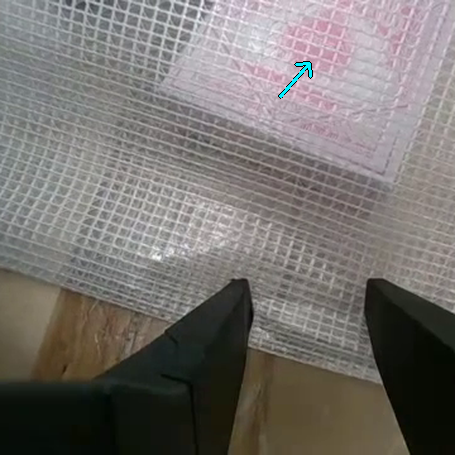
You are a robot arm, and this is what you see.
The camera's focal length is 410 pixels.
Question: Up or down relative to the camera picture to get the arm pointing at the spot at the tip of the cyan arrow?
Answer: up

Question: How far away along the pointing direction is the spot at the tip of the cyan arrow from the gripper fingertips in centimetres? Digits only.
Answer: 3.8

